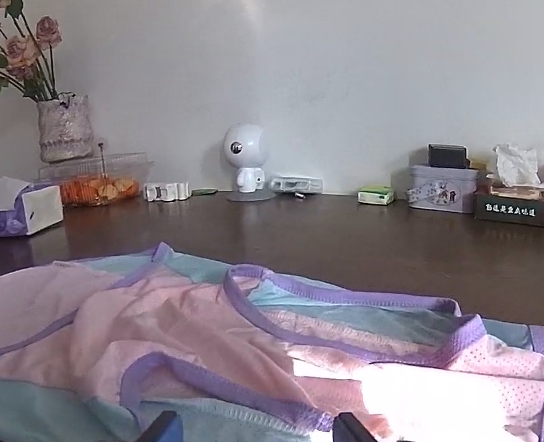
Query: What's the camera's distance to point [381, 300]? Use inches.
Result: Point [381, 300] sits about 13.3 inches away.
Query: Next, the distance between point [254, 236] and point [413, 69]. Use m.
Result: Estimated: 0.396 metres.
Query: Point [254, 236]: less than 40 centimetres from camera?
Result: no
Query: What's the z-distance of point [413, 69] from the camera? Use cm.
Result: Approximately 72.4 centimetres.
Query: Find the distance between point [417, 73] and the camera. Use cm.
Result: 72.2 centimetres.
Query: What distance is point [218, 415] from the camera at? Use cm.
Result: It's 21.4 centimetres away.
